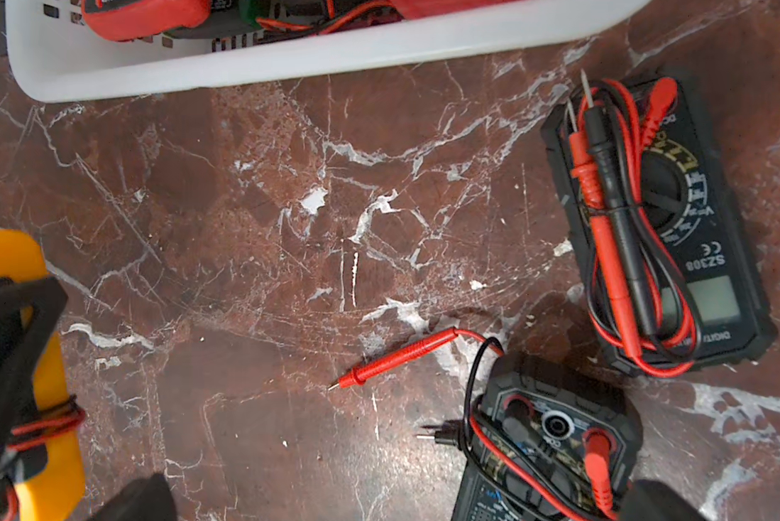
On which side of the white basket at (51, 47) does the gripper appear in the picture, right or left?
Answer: right
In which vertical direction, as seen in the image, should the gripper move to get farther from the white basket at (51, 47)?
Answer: down
